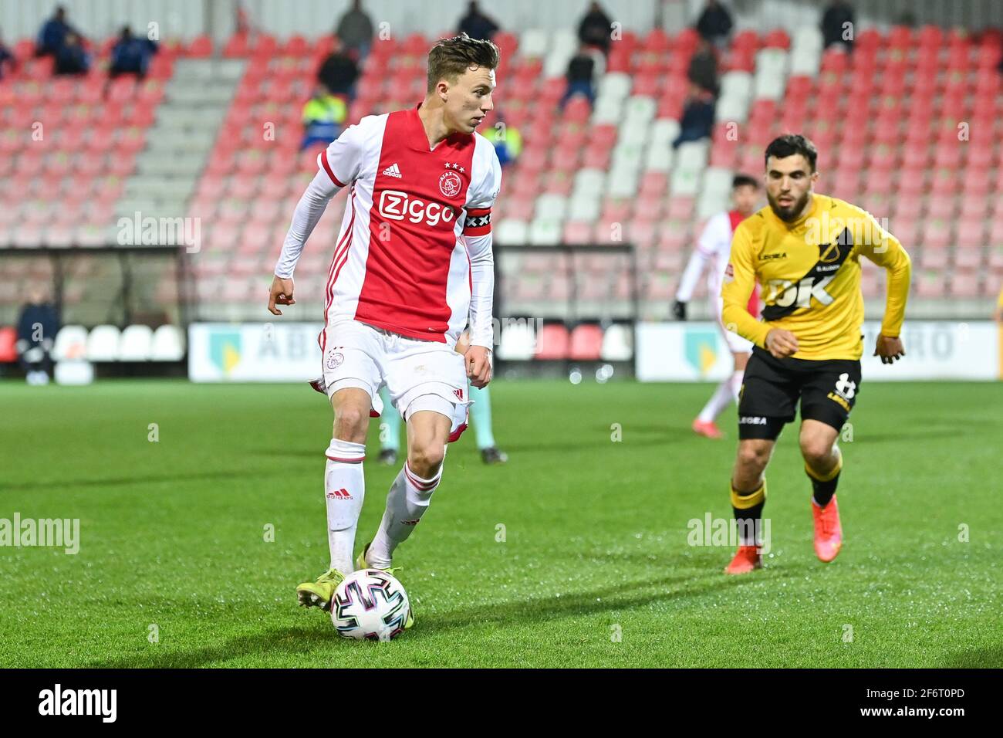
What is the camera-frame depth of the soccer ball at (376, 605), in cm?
468.4
